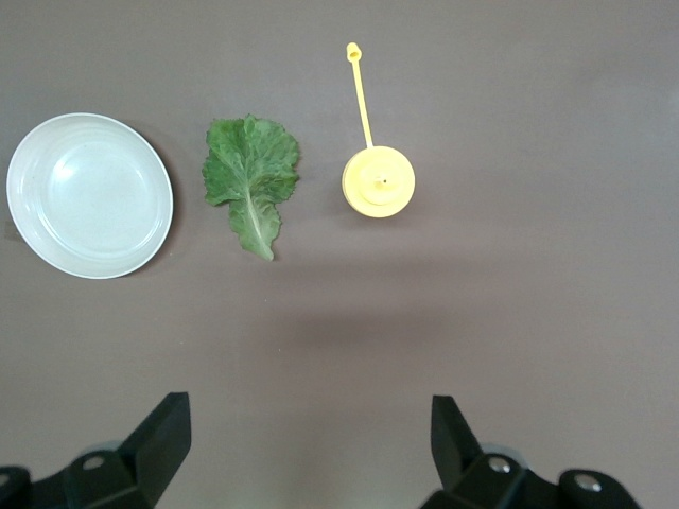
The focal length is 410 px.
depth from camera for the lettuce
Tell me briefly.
The lettuce appears at a camera distance of 49.4 cm.
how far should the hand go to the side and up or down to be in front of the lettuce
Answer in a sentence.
To line the gripper up with the lettuce, it should move 9.3 cm to the left and 11.4 cm up.
